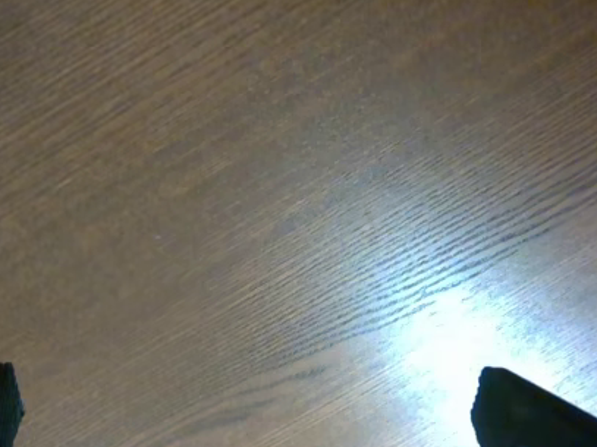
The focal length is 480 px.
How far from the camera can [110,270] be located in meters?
0.241

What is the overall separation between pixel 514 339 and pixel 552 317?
0.028m

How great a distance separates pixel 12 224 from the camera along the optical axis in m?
0.222

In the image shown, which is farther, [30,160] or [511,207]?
[511,207]

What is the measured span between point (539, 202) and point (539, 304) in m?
0.065

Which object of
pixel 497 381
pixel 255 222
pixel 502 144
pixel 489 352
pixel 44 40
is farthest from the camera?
pixel 489 352

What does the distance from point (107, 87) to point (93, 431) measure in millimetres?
192

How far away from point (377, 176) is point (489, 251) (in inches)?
3.37

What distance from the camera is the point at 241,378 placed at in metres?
0.275

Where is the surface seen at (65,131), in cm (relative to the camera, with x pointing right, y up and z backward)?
(-11.3, 4.5, -21.8)

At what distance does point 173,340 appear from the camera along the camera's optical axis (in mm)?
259

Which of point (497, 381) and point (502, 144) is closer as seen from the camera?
point (497, 381)

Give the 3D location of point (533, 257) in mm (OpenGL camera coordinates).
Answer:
(139, -20, -303)

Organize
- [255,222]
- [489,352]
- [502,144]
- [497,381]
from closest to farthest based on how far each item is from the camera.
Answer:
[497,381] → [255,222] → [502,144] → [489,352]

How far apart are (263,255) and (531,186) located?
16.0 cm

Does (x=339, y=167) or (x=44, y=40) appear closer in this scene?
(x=44, y=40)

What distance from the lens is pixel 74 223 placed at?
23.0 cm

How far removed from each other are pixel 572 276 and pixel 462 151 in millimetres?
113

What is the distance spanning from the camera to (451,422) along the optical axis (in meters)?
0.320

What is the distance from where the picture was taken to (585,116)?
11.29 inches

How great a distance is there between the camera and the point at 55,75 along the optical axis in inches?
8.31

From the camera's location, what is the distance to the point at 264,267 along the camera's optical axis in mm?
261

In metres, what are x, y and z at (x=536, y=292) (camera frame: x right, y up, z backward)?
(0.144, -0.042, -0.310)
